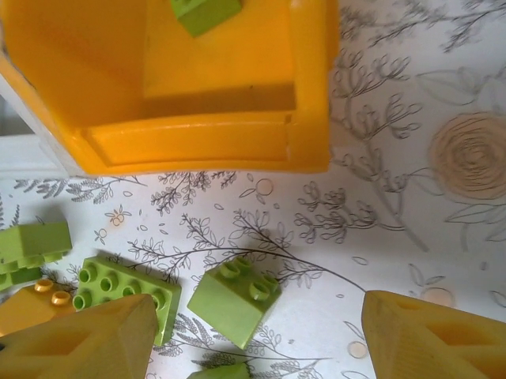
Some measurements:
> If I nudge the small green brick seen at 24,275 closer to the green lego seen at 232,298, which way does it travel in the photo, right or left?
right
> In a copy of this image mirrored left-to-right, is the green lego seen at 232,298 to the right or left of the small green brick seen at 24,275?
left
> Moving at the same steady speed straight from the camera, which could the gripper reach first, the green lego seen at 232,298 or the small green brick seen at 24,275?
the green lego
